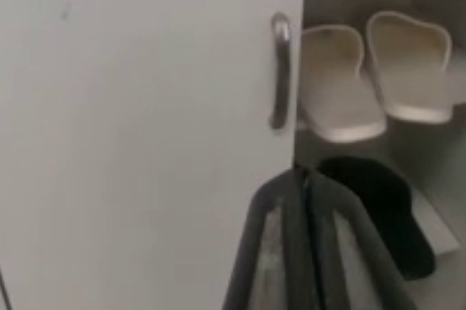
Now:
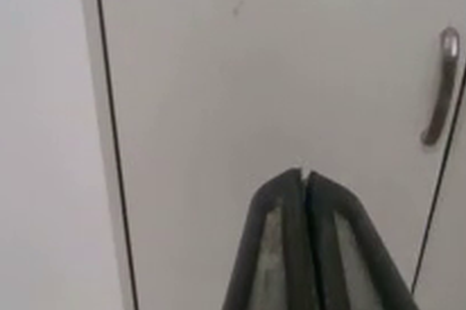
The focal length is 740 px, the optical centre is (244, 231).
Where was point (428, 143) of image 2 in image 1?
[276, 127]
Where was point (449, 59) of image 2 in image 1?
[282, 44]
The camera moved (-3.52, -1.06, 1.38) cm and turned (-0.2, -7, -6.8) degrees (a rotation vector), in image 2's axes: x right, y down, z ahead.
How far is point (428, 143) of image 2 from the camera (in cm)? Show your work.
In image 1: (276, 127)
Lens distortion: small
Without the rotation = (276, 127) rotated by (0.2, 7, 6.8) degrees = (380, 133)
Shift in x = 380 - 428 = -48 px
Pixels from centre = 380 - 244 = 136 px
Depth = (focal length · move right - pixels from centre · move ahead) / shift = (740 · (-3.52) - 136 · 1.38) / (-48) = (-2604.8 - 187.68) / (-48) = -2792.48 / (-48) = 58.2 cm
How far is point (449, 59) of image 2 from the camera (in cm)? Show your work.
In image 1: (282, 44)
Lens distortion: small
Without the rotation = (282, 44) rotated by (0.2, 7, 6.8) degrees = (396, 50)
Shift in x = 396 - 449 = -53 px
Pixels from centre = 396 - 244 = 152 px
Depth = (focal length · move right - pixels from centre · move ahead) / shift = (740 · (-3.52) - 152 · 1.38) / (-53) = (-2604.8 - 209.76) / (-53) = -2814.56 / (-53) = 53.1 cm
